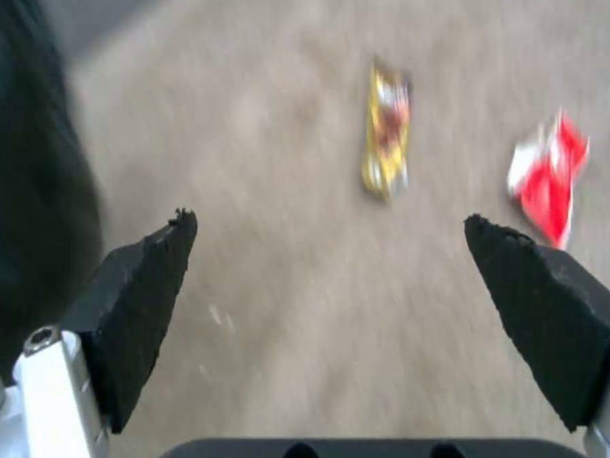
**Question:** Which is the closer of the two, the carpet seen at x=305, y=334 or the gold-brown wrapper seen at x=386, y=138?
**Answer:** The carpet.

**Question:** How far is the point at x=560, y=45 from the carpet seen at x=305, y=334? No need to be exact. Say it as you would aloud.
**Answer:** Sixty-two centimetres.

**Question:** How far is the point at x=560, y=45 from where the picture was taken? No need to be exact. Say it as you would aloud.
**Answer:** Sixty centimetres.

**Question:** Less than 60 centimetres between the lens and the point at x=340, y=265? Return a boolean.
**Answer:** True

